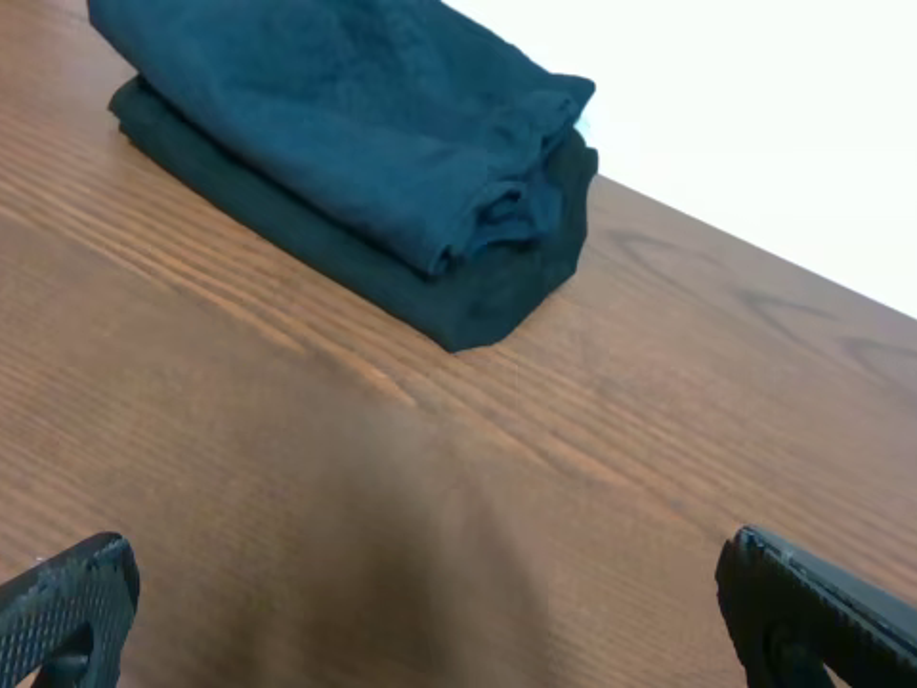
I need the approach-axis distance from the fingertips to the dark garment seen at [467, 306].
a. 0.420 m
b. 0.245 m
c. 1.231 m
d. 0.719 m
b. 0.245 m
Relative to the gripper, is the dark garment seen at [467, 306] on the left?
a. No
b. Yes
a. No
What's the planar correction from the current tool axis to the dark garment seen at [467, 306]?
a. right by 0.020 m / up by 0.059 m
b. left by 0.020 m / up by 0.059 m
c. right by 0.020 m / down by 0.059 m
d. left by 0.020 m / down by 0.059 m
c. right by 0.020 m / down by 0.059 m
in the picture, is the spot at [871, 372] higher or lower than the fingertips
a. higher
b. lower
a. higher
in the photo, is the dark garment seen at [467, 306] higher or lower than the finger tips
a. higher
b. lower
a. higher
